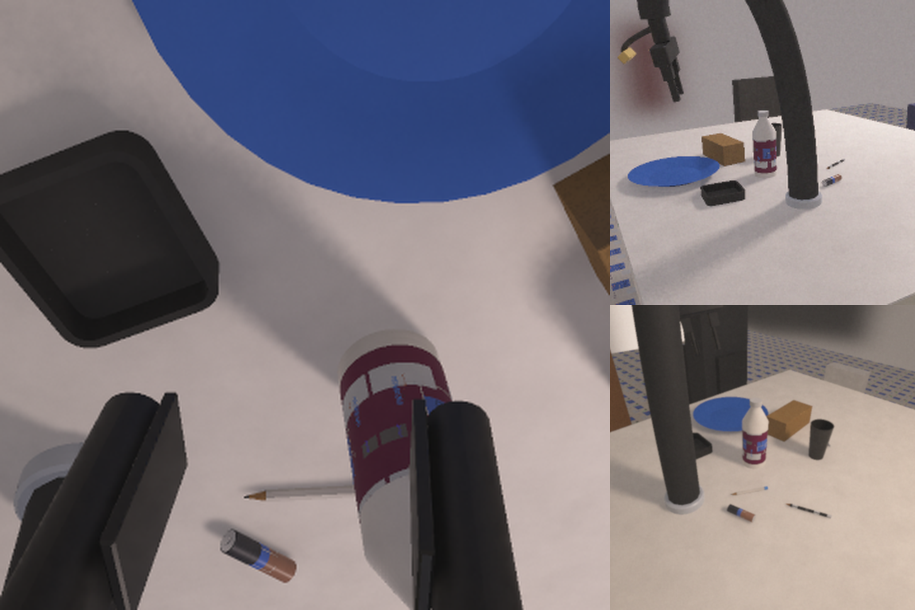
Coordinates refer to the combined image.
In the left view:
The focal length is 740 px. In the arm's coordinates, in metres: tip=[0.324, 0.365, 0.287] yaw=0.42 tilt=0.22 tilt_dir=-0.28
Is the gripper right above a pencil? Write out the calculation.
Pencil: pixel (303, 493)
Going straight down, the gripper lands at: (265, 34)
Offset right in the image: about 0.002 m
Offset up in the image: about -0.331 m
Image right, in the arm's axes = (cos(yaw), sin(yaw)) = (cos(0.42), sin(0.42)) = (0.913, 0.408)
Image up, in the arm's axes = (-sin(yaw), cos(yaw)) = (-0.408, 0.913)
Move = offset right * image right + offset up * image up = 0.002 * (0.913, 0.408) + (-0.331) * (-0.408, 0.913) = (0.137, -0.301) m
Target = tip + move = (0.324, 0.365) + (0.137, -0.301) = (0.461, 0.064) m
Distance to move = sqrt(0.137^2 + (-0.301)^2) = 0.331 m
Lined up (within 0.02 m)? 0.331 >= 0.02, so no
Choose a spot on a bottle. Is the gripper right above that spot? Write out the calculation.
Bottle: pixel (383, 441)
Going straight down, the gripper lands at: (265, 34)
Offset right in the image: about 0.046 m
Offset up in the image: about -0.191 m
Image right, in the arm's axes = (cos(yaw), sin(yaw)) = (cos(0.42), sin(0.42)) = (0.913, 0.408)
Image up, in the arm's axes = (-sin(yaw), cos(yaw)) = (-0.408, 0.913)
Move = offset right * image right + offset up * image up = 0.046 * (0.913, 0.408) + (-0.191) * (-0.408, 0.913) = (0.120, -0.156) m
Target = tip + move = (0.324, 0.365) + (0.120, -0.156) = (0.444, 0.209) m
Distance to move = sqrt(0.120^2 + (-0.156)^2) = 0.197 m
Lined up (within 0.02 m)? 0.197 >= 0.02, so no
